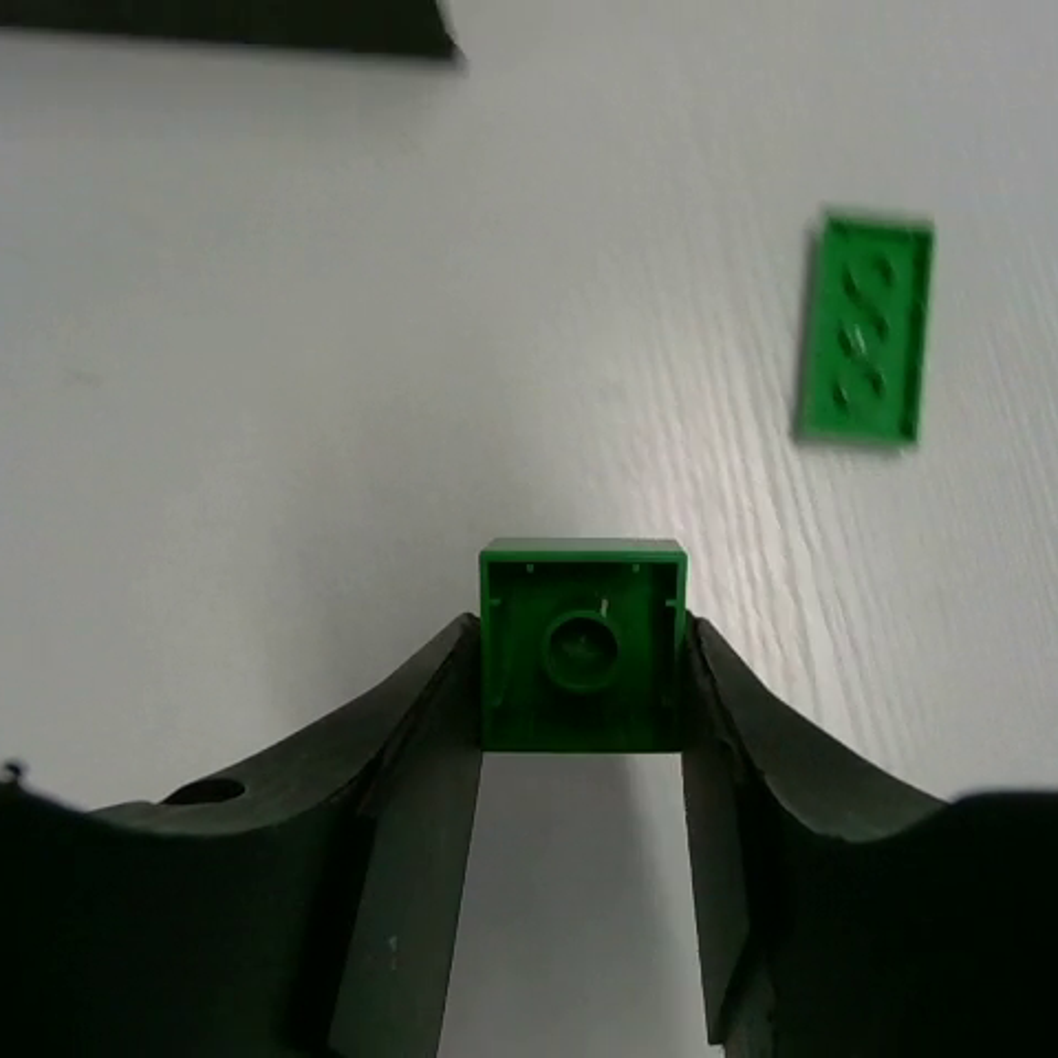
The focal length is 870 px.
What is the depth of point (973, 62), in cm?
25.3
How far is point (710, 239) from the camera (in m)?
0.249
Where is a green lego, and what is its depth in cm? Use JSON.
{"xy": [580, 616], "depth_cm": 13.3}
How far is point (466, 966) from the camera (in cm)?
23.6
